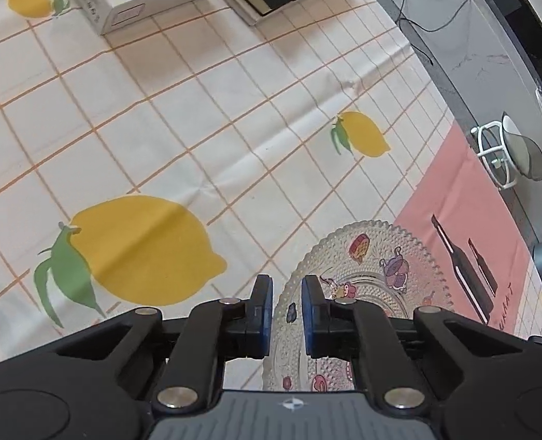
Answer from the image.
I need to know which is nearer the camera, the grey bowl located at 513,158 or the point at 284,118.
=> the point at 284,118
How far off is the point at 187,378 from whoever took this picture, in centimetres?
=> 6.9 centimetres
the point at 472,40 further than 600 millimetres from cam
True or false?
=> true
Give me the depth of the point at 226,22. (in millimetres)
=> 314 millimetres
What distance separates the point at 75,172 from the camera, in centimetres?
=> 21.7 centimetres
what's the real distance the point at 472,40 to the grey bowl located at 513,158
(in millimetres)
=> 508 millimetres
